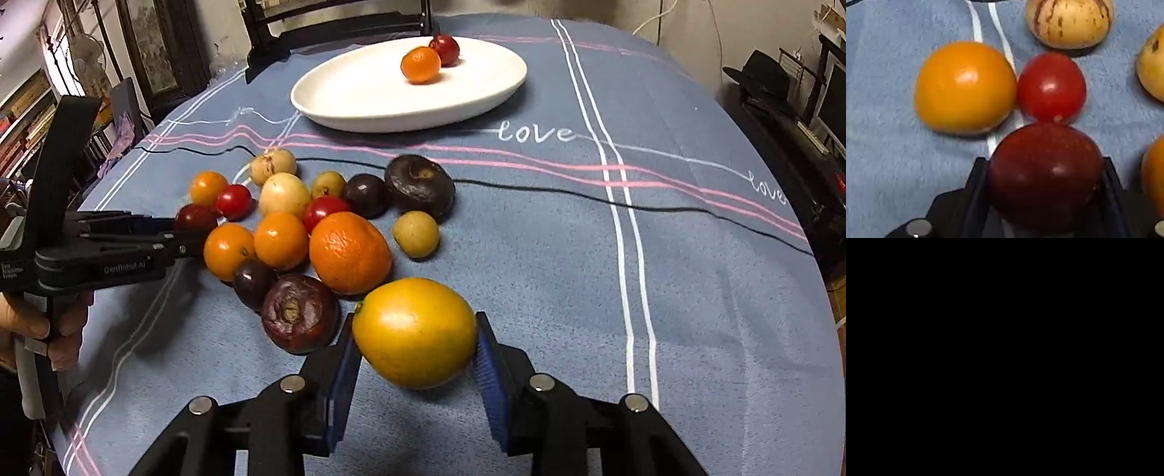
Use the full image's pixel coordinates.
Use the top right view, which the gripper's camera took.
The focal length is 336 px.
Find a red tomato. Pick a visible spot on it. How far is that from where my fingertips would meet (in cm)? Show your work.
Where the fingertips would meet: at (1040, 167), depth ~ 13.1 cm
Red tomato: at (1051, 87), depth ~ 12.7 cm
Ahead = object depth - fingertip depth = 12.7 - 13.1 = -0.4 cm
Right of the fingertips ~ 0.4 cm
Down from the fingertips ~ -3.2 cm
Distance = sqrt(ahead**2 + right**2 + down**2) = sqrt((-0.4)**2 + 0.4**2 + (-3.2)**2) = 3.2 cm
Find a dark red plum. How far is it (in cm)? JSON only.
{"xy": [1046, 175], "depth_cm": 9.5}
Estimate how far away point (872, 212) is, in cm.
11.2
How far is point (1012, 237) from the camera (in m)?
0.113
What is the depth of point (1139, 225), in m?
0.080
